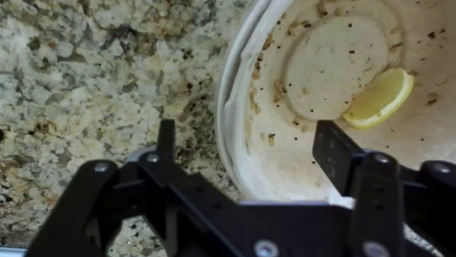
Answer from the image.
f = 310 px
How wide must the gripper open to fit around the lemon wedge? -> 2.6 cm
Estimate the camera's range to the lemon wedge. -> 23.2 cm
